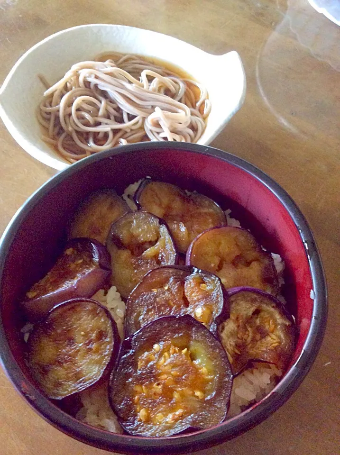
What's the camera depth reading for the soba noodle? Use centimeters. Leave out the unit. 38.7
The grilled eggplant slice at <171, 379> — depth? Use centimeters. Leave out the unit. 24.5
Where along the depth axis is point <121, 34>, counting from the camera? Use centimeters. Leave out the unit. 38.5
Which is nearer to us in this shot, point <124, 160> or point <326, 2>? point <124, 160>
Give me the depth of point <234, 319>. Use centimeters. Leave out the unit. 26.1
